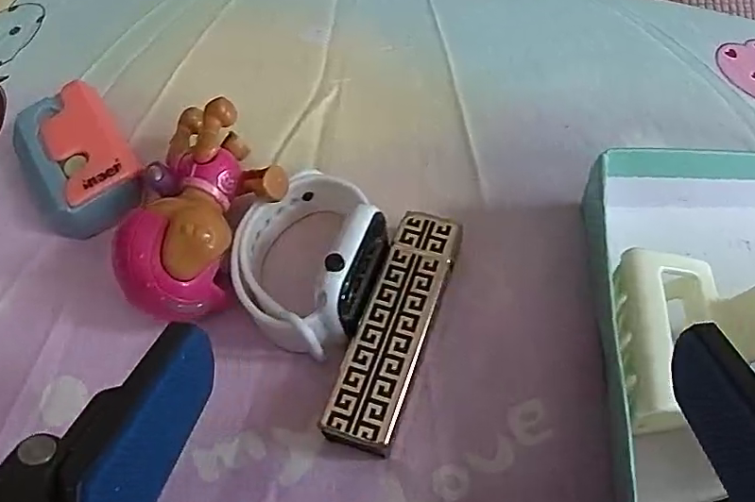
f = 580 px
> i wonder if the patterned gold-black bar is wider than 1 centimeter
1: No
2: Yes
2
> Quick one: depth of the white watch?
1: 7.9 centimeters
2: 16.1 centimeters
2
